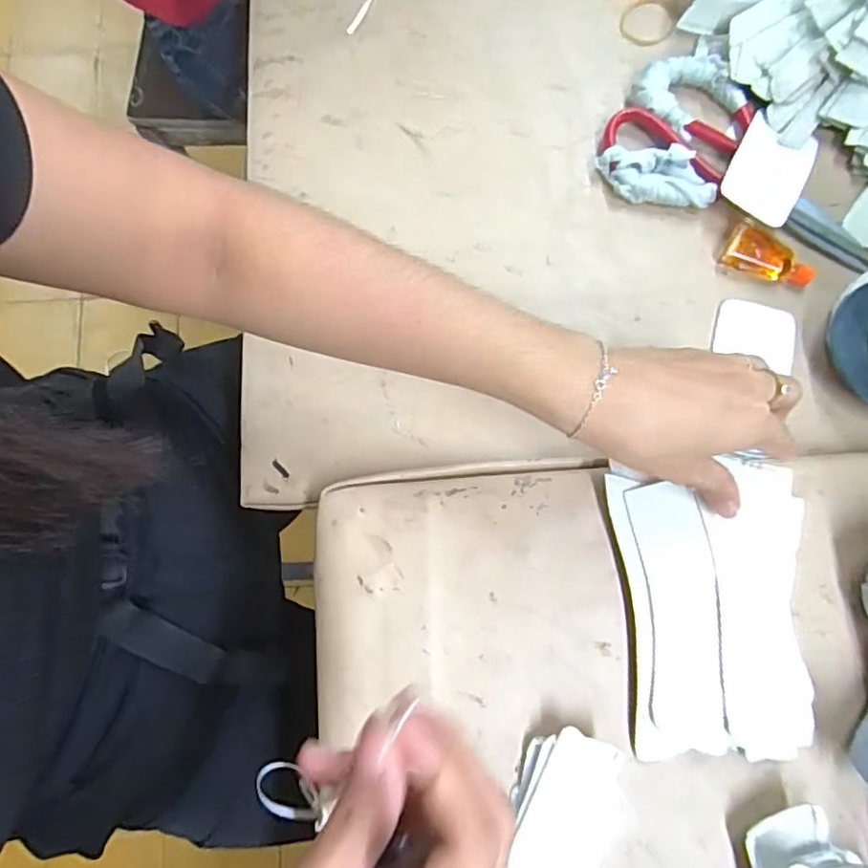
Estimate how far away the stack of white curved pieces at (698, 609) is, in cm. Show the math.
Edges: (733, 457), (752, 762)
True size ≈ 17.6 cm
Size in pixels = √((752 − 733)² + (762 − 457)²) = 306 px
Focal length ≈ 600 px
Depth = focal length × true size ÷ size in pixels = 600 × 17.6 ÷ 306 = 34.5 cm
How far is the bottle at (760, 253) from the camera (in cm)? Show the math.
Edges: (725, 239), (813, 279)
True size ≈ 6.9 cm
Size in pixels = √((813 − 725)² + (279 − 239)²) = 97 px
Depth = focal length × true size ÷ size in pixels = 600 × 6.9 ÷ 97 = 42.7 cm
